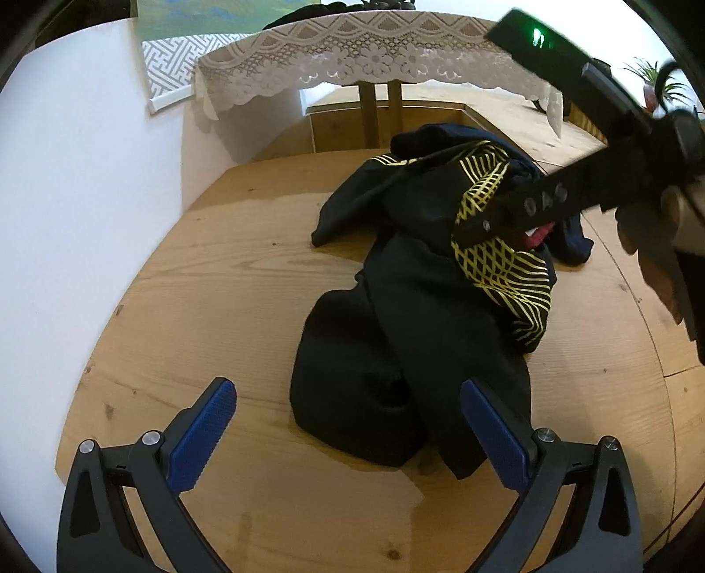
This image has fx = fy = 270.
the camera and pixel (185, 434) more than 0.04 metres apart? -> yep
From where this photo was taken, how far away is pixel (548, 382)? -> 0.161 metres
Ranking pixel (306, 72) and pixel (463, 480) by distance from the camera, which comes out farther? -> pixel (306, 72)
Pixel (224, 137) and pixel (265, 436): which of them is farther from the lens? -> pixel (224, 137)
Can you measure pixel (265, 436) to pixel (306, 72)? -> 0.534 metres
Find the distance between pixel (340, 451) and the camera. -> 0.157 metres
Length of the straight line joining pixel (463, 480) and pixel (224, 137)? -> 0.687 metres
